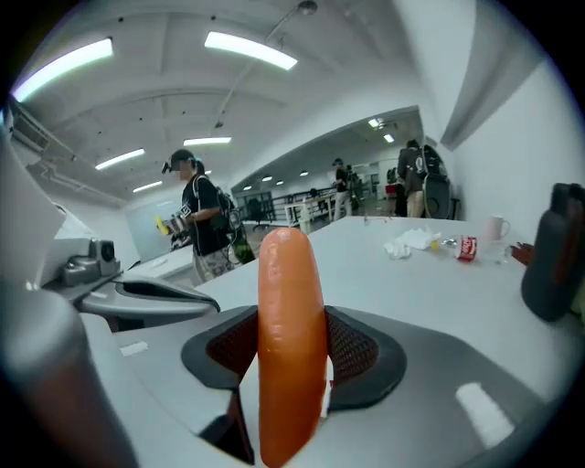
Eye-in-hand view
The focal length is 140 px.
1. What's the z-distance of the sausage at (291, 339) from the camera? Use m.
0.08 metres
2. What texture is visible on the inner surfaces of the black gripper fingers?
The inner surfaces have a fine, mesh-like texture.
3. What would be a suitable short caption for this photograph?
Gripper view in a shared workspace
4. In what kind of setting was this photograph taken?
It was taken in a large indoor workspace with white walls and long ceiling lights.
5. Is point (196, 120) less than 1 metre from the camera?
no
